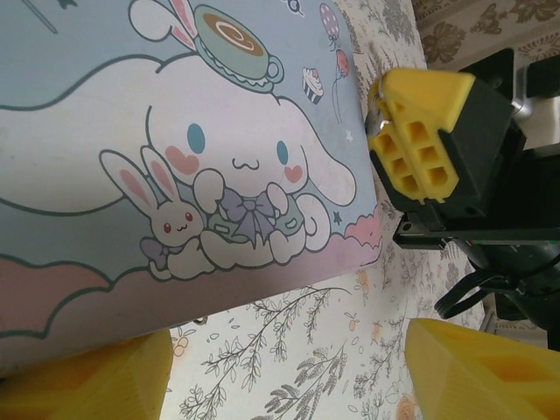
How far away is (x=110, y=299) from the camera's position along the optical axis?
6.7 centimetres

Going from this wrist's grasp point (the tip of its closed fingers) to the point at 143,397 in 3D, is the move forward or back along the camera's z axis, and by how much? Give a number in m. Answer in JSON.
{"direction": "back", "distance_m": 0.017}

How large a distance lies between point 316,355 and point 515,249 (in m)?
0.135

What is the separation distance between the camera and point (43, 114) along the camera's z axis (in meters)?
0.062

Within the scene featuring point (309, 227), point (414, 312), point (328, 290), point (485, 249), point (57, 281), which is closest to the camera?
point (57, 281)

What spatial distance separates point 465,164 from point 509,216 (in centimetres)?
3.4

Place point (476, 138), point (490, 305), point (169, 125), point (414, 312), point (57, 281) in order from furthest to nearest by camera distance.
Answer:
1. point (490, 305)
2. point (414, 312)
3. point (476, 138)
4. point (169, 125)
5. point (57, 281)

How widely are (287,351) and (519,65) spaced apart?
223 millimetres

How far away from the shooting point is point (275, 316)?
0.673 ft

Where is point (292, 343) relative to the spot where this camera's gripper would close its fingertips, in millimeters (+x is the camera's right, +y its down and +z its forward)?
(4, 49, 118)

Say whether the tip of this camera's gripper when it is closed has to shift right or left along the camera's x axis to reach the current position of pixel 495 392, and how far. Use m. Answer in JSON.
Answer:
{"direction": "right", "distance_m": 0.035}

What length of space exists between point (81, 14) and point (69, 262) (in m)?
0.053

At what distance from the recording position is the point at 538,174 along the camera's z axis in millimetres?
161

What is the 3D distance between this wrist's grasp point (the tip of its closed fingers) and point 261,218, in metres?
0.034

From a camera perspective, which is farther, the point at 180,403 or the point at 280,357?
the point at 280,357

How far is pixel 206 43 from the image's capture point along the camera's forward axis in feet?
0.319

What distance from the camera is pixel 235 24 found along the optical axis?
10.8 cm

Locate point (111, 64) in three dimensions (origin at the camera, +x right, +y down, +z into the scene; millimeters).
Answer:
(-38, -32, 75)

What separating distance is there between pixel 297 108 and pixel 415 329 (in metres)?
0.083

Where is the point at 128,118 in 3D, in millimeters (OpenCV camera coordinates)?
(-34, -20, 74)

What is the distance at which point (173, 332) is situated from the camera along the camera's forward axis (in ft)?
0.509

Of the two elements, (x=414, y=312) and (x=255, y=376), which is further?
(x=414, y=312)

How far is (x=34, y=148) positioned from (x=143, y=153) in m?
0.020

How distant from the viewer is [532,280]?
0.185 m

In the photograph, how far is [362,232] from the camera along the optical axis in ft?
0.482

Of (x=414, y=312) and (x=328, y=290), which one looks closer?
(x=328, y=290)

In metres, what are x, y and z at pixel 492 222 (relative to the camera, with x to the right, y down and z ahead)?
(0.097, 0.006, 0.157)
